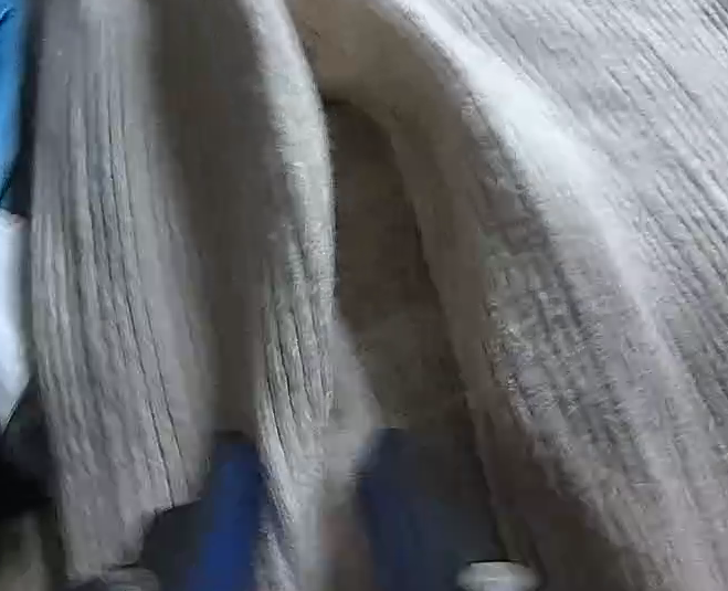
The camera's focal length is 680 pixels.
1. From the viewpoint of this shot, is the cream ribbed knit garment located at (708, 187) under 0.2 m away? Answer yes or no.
yes
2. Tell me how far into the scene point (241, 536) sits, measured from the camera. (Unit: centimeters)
9.7 cm
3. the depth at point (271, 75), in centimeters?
13.2 cm
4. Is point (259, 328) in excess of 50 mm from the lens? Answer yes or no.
yes
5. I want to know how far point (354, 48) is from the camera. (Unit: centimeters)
14.9 cm
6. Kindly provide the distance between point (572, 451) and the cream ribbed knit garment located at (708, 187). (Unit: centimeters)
7.2 cm
